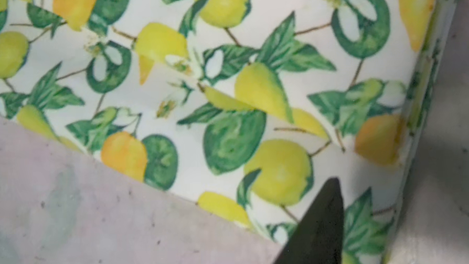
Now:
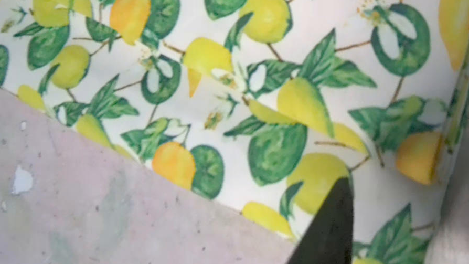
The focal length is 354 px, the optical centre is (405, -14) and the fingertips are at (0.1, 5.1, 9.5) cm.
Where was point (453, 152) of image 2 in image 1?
[415, 135]
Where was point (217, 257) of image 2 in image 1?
[173, 251]
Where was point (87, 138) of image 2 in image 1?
[30, 131]
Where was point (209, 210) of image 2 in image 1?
[164, 202]
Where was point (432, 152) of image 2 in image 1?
[393, 135]
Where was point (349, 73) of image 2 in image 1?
[309, 57]
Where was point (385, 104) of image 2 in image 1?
[344, 88]
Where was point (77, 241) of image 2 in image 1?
[21, 240]
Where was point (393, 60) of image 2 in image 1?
[353, 42]
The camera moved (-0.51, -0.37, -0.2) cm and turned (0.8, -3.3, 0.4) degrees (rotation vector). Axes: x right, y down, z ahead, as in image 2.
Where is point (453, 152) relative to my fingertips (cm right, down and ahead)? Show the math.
In image 1: (415, 135)
Lens distortion: small
Corrected for the turn = (415, 135) rotated by (-0.8, 3.3, -0.4) degrees = (437, 141)
Disparity in x = 437 − 453 = -16 px
Pixels from centre = 437 − 405 = 32 px
Depth = (focal length × move right − pixels from centre × move ahead) / disparity = (354 × (-0.51) − 32 × (-0.2)) / (-16) = (-180.54 − (-6.4)) / (-16) = -174.14 / (-16) = 10.9 cm
Right of the camera ≈ 1.5 cm
Down from the camera ≈ 4.8 cm
Offset = (right, down, depth) − fingertips = (1.5, 4.8, 10.9) − (0.1, 5.1, 9.5) = (1.4, -0.3, 1.4) cm
Between the fingers? maybe
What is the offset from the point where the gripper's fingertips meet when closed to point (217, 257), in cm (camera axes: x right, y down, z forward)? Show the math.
In image 1: (173, 251)
Lens distortion: small
Corrected for the turn = (173, 251) rotated by (-0.8, 3.3, -0.4) degrees = (201, 251)
Disparity in x = 201 − 217 = -16 px
Pixels from centre = 201 − 405 = -204 px
Depth = (focal length × move right − pixels from centre × move ahead) / disparity = (354 × (-0.51) − (-204) × (-0.2)) / (-16) = (-180.54 − 40.8) / (-16) = -221.34 / (-16) = 13.8 cm
Right of the camera ≈ -7.3 cm
Down from the camera ≈ 9.9 cm
Offset = (right, down, depth) − fingertips = (-7.3, 9.9, 13.8) − (0.1, 5.1, 9.5) = (-7.4, 4.8, 4.3) cm
Between the fingers? no
